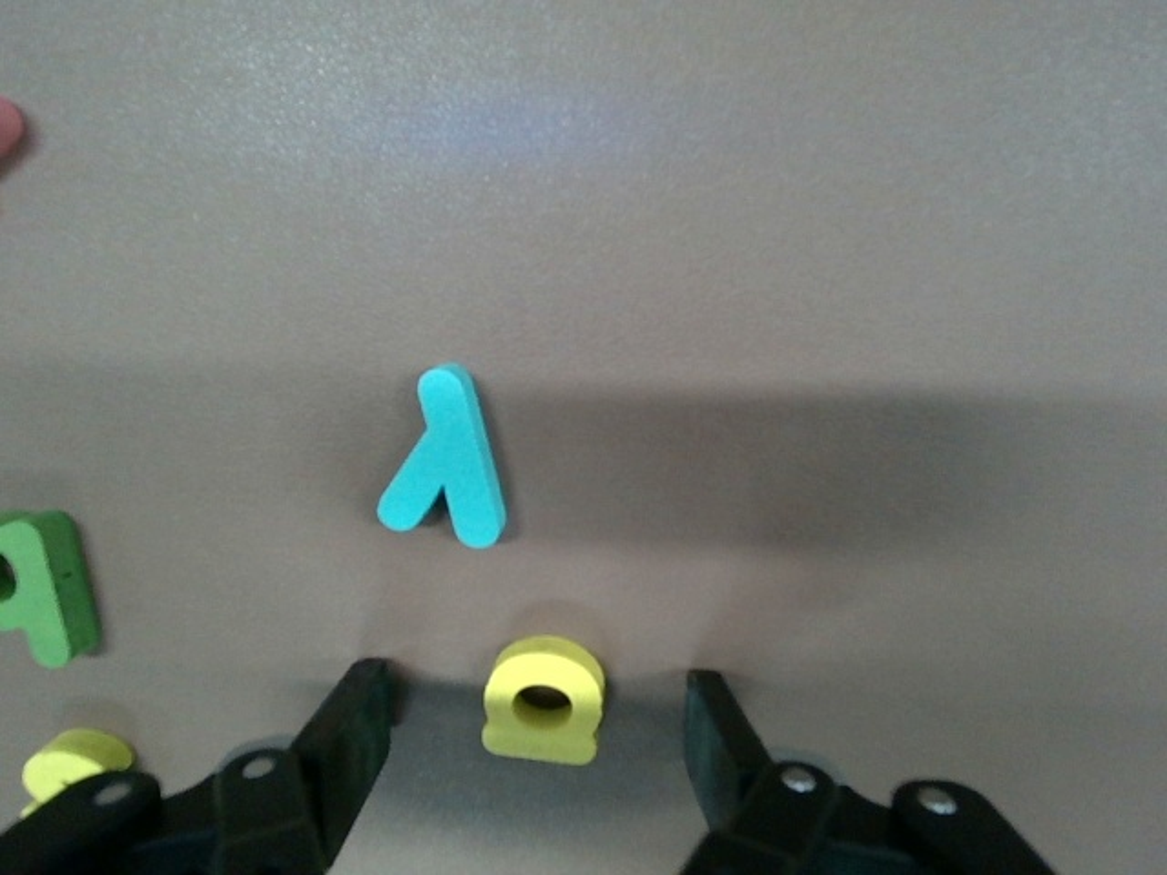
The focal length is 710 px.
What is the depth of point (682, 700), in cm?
15.0
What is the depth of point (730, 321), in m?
0.131
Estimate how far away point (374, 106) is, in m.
0.126
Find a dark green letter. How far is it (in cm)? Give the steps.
Location: (39, 582)
Edge pixels: (51, 511), (51, 668)
Apparent size = 668 - 511 = 157 px
Physical size: about 3.3 cm
Depth = focal length * physical size / apparent size = 710 * 3.3 / 157 = 14.9 cm
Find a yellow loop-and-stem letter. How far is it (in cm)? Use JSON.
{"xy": [542, 697], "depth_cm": 15.1}
